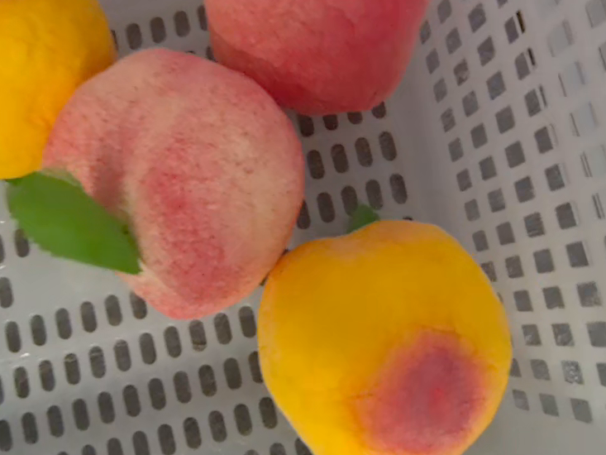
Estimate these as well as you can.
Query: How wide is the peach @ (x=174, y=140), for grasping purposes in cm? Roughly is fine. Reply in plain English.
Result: Side to side, the width of the peach @ (x=174, y=140) is about 5 cm.
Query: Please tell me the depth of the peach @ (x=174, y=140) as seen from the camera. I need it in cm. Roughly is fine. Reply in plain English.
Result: The scene depth at the peach @ (x=174, y=140) is 14 cm.
